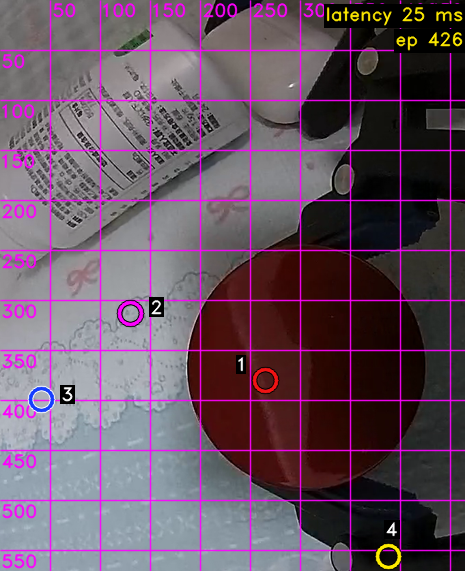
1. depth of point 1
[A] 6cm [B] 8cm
B
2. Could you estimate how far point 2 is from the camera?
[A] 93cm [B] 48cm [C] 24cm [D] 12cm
D
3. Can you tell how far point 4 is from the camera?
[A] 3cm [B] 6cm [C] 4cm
B
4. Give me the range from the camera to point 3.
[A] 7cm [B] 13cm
B
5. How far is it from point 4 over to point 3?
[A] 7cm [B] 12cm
B
